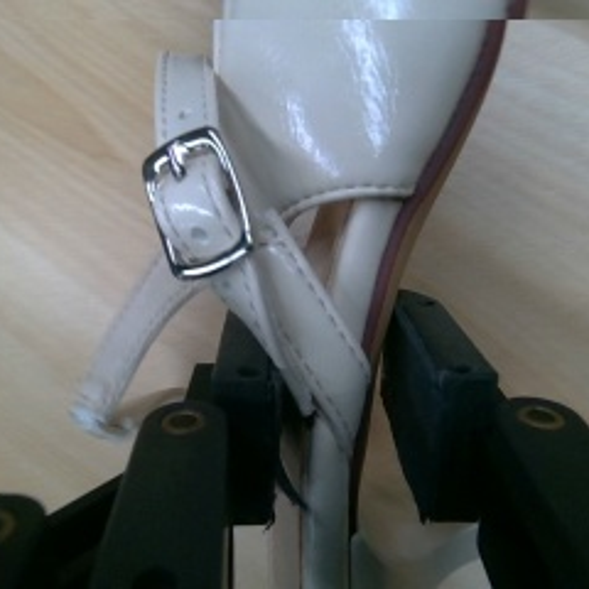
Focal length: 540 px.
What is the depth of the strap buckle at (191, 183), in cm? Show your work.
Actual size ~ 1.8 cm
Opposite edges: (177, 137), (218, 271)
Size in the image = sqrt((218 - 177)**2 + (271 - 137)**2) = 140 px
Distance = focal length * actual size / size in the image = 540 * 1.8 / 140 = 6.9 cm
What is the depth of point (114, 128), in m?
0.16
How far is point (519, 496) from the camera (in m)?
0.06
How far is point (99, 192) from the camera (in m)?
0.16
